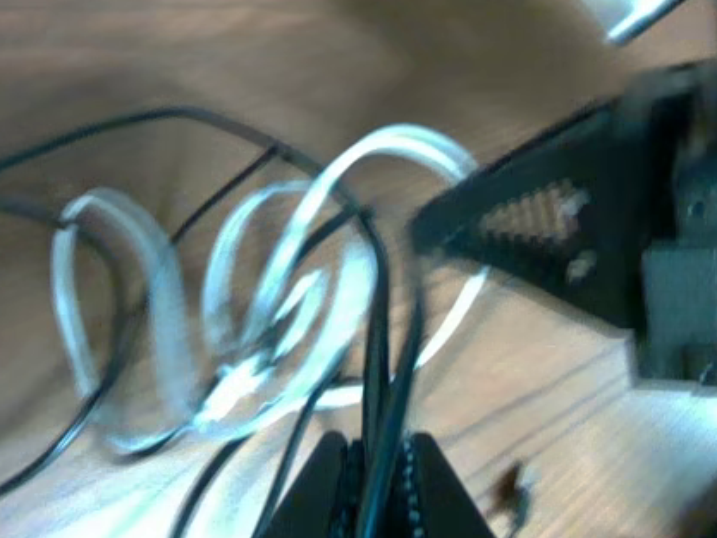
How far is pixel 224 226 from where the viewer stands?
0.868ft

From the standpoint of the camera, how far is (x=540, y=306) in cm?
33.4

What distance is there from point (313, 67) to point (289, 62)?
0.013 m

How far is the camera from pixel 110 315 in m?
0.238

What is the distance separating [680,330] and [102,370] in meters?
0.212

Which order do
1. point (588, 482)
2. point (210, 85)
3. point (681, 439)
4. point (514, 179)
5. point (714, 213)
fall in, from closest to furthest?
point (714, 213) < point (514, 179) < point (210, 85) < point (588, 482) < point (681, 439)

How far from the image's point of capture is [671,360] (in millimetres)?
146

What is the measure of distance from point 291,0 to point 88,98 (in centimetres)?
12.0

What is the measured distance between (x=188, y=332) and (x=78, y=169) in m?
0.084

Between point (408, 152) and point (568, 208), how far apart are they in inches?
6.50

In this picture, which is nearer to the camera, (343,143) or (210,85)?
(210,85)

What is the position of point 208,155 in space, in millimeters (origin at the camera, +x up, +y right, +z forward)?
(54, -71, 268)

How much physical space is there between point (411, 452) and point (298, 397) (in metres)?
0.187

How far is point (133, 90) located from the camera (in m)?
0.259

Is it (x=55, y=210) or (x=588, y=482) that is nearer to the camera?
(x=55, y=210)

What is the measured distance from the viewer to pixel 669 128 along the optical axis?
147 millimetres

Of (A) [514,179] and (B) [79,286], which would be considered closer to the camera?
(A) [514,179]

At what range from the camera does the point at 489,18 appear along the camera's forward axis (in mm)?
360

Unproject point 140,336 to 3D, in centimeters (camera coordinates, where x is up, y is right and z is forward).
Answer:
(-2.9, -9.3, 24.2)

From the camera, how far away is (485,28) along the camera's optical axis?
35.7cm

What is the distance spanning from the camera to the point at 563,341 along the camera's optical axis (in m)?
0.336

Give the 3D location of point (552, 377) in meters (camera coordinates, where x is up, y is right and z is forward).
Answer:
(-0.064, 0.116, 0.328)

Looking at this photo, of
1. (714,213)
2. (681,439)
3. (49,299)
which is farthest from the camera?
(681,439)
